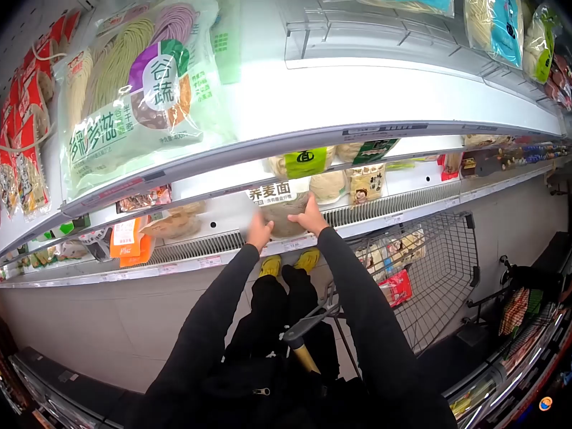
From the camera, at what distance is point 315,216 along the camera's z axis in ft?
1.825

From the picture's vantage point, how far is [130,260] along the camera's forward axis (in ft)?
2.164

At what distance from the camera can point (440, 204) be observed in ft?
2.883

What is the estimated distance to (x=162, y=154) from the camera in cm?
16.6

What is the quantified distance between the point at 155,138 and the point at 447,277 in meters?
1.240

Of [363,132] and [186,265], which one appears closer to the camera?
[363,132]

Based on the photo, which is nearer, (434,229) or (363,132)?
(363,132)

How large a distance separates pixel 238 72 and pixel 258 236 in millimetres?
433

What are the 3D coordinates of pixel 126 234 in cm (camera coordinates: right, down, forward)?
(-59.4, 7.6, 65.7)

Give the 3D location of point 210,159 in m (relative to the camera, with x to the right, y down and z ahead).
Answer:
(-0.066, -0.048, 0.180)

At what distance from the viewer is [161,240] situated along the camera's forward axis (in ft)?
2.681

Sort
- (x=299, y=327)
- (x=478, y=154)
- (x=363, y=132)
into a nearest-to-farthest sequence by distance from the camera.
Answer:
(x=363, y=132) < (x=299, y=327) < (x=478, y=154)

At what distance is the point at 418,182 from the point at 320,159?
2.277 ft

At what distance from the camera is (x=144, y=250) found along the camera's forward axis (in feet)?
2.180

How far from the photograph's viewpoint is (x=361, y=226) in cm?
88.6

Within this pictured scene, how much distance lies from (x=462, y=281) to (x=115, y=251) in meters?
1.476

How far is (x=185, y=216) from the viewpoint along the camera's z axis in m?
0.649

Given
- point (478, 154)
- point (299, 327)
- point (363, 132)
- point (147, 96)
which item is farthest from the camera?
point (478, 154)

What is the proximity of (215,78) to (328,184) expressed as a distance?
2.195 feet

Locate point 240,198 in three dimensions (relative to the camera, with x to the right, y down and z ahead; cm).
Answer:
(-17.6, -6.4, 84.5)

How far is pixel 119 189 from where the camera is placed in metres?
0.170

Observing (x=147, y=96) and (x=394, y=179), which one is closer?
(x=147, y=96)

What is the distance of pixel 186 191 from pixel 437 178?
104.4 cm
